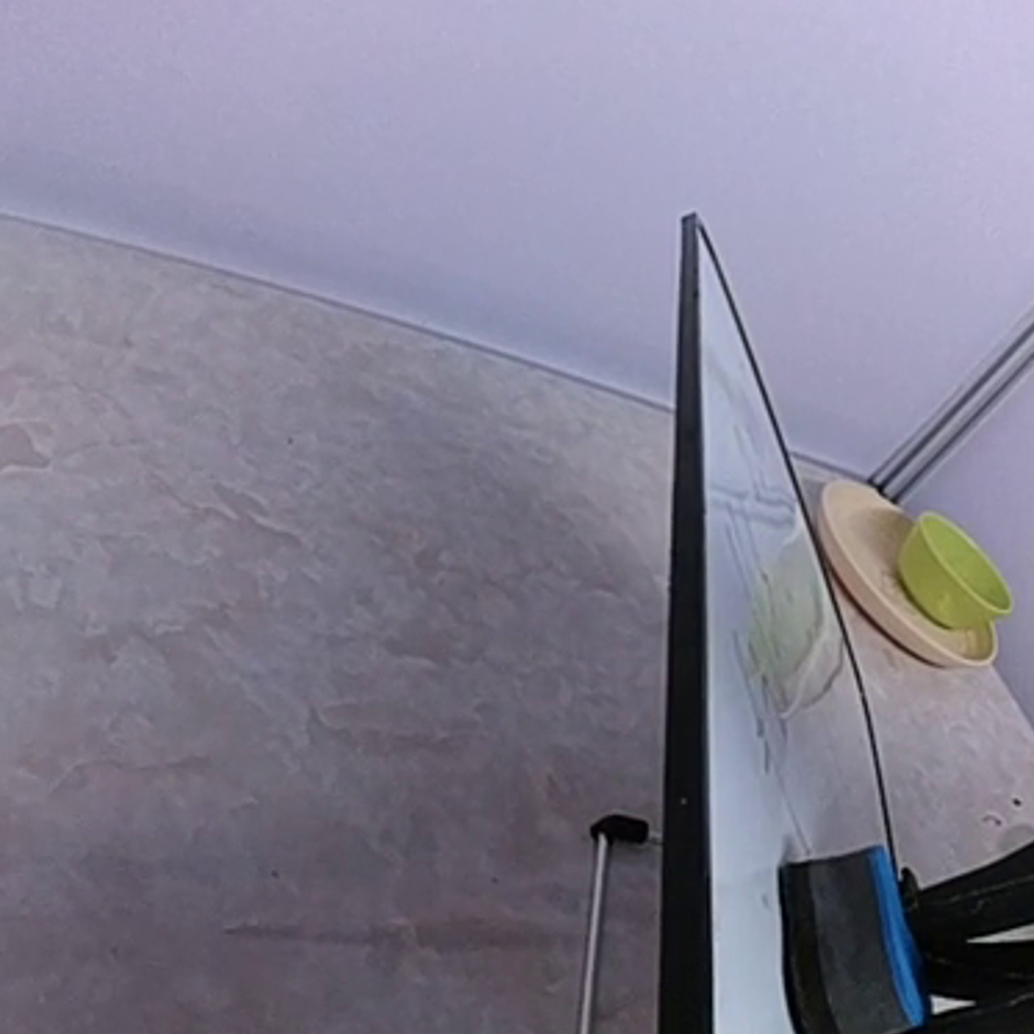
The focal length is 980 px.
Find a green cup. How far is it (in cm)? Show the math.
Pixel: (949, 575)
Endpoints: (909, 536), (992, 619)
Size in the image = sqrt((992 - 909)**2 + (619 - 536)**2) = 117 px
True size ~ 9.7 cm
Depth = focal length * true size / size in the image = 980 * 9.7 / 117 = 81.2 cm
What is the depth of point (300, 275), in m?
0.587
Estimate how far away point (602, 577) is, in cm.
55.7
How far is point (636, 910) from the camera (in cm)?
40.1
